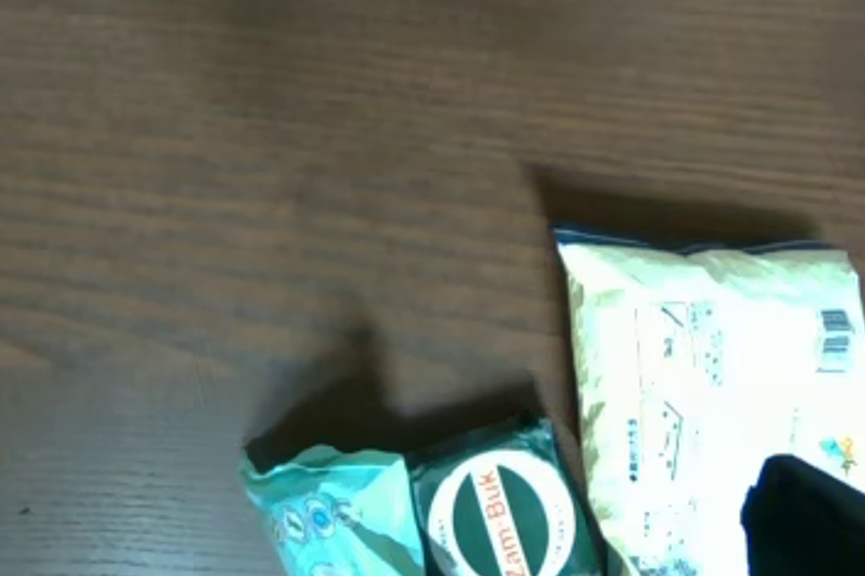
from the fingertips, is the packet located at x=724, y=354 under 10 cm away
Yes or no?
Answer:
no
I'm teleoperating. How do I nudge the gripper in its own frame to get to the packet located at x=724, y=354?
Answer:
12.8 cm to the right / 9.0 cm down / 15.7 cm forward
